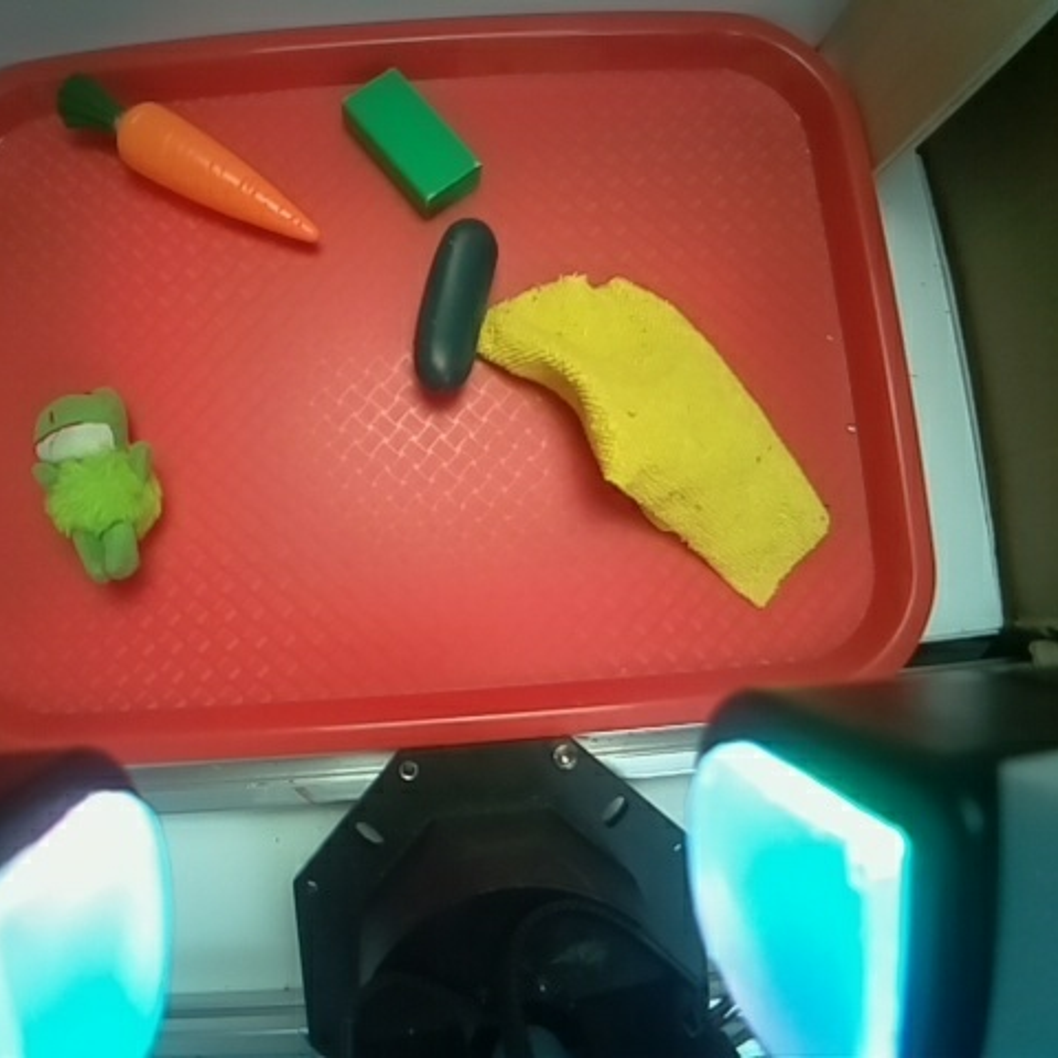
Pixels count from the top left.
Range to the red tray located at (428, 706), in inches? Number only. 10.8
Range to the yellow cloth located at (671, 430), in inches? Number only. 10.4
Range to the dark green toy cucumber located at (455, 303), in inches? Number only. 10.8
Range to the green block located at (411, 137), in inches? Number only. 11.5
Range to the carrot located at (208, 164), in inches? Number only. 11.3
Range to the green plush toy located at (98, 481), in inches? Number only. 10.2
